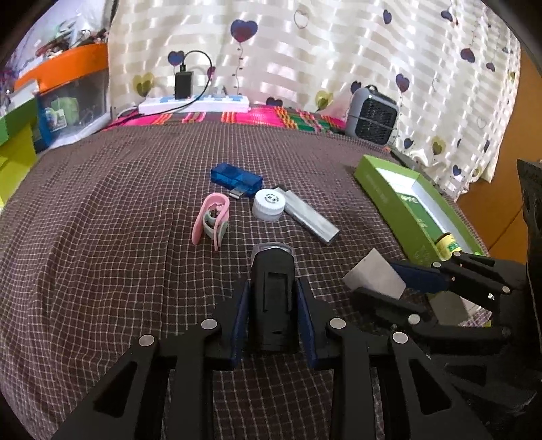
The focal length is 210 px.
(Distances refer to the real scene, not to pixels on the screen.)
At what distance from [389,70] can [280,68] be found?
34.0 cm

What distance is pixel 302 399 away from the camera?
8.9 cm

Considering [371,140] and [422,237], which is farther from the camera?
[371,140]

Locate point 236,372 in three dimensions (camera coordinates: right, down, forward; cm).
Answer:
(-1.9, 8.1, 9.7)

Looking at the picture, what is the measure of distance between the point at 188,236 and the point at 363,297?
135 millimetres

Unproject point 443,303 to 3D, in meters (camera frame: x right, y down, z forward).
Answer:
(0.157, 0.066, 0.132)

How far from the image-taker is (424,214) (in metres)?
0.259

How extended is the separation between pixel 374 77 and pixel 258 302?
2.126 feet

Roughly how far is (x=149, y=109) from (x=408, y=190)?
537mm

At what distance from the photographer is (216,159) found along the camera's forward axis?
242 millimetres

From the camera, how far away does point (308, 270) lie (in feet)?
0.514

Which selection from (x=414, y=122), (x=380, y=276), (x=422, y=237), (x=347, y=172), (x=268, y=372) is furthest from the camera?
(x=414, y=122)

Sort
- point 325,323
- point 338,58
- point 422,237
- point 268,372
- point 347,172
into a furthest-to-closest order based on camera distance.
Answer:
point 338,58 > point 347,172 > point 422,237 > point 268,372 > point 325,323

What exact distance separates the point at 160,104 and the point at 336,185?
39.7cm

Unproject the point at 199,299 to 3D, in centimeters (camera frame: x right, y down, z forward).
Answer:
(-4.6, 4.5, 12.5)

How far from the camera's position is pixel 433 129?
52.4cm

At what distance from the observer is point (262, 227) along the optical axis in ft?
0.584

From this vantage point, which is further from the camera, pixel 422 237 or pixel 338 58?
pixel 338 58

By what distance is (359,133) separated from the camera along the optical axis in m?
0.385

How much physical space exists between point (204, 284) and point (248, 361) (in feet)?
0.192

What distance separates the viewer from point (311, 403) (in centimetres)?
8.7

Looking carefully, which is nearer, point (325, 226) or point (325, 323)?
point (325, 323)

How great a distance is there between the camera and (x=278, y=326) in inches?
3.85
